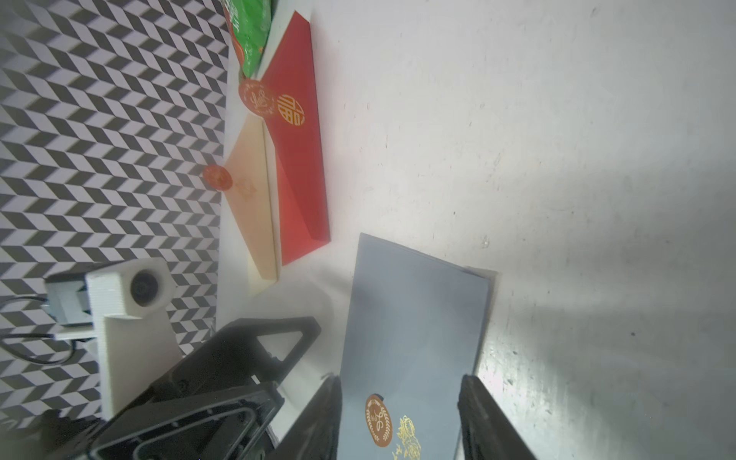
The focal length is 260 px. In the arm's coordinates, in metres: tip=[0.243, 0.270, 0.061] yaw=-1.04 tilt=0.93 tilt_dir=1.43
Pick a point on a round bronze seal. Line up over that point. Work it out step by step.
Round bronze seal: pixel (377, 413)
Going straight down, the gripper lands at: (461, 352)
Gap right in the image ≈ -0.064 m
Gap up in the image ≈ -0.054 m
Image right, in the arm's axes = (cos(yaw), sin(yaw)) = (cos(-1.04), sin(-1.04)) = (0.506, -0.862)
Image up, in the arm's axes = (-sin(yaw), cos(yaw)) = (0.862, 0.506)
Move = gap right * image right + gap up * image up = -0.064 * (0.506, -0.862) + (-0.054) * (0.862, 0.506) = (-0.079, 0.028) m
New position = tip + move = (0.243, 0.270) + (-0.079, 0.028) = (0.164, 0.298) m
Distance to move = sqrt((-0.079)^2 + 0.028^2) = 0.084 m
Lined up already (within 0.02 m)? 0.084 >= 0.02, so no
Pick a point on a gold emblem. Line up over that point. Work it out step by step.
Gold emblem: pixel (289, 109)
Going straight down, the gripper lands at: (461, 352)
Gap right in the image ≈ -0.139 m
Gap up in the image ≈ 0.160 m
Image right, in the arm's axes = (cos(yaw), sin(yaw)) = (cos(-1.04), sin(-1.04)) = (0.506, -0.862)
Image up, in the arm's axes = (-sin(yaw), cos(yaw)) = (0.862, 0.506)
Move = gap right * image right + gap up * image up = -0.139 * (0.506, -0.862) + 0.160 * (0.862, 0.506) = (0.068, 0.201) m
New position = tip + move = (0.243, 0.270) + (0.068, 0.201) = (0.311, 0.471) m
Distance to move = sqrt(0.068^2 + 0.201^2) = 0.212 m
Lined up already (within 0.02 m)? 0.212 >= 0.02, so no
